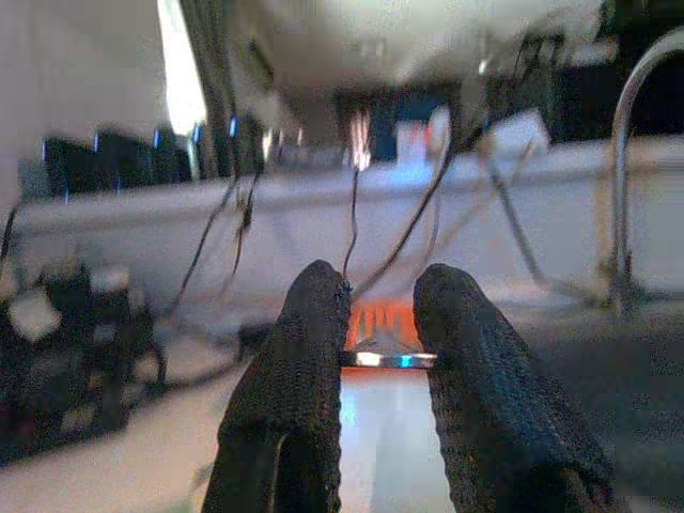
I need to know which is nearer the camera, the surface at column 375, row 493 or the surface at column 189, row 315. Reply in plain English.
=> Should be the surface at column 375, row 493.
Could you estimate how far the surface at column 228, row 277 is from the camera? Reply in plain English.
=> About 62.8cm.
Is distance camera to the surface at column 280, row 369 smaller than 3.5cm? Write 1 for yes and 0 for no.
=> 0
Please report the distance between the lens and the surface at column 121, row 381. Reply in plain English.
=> Estimated at 47.4cm.
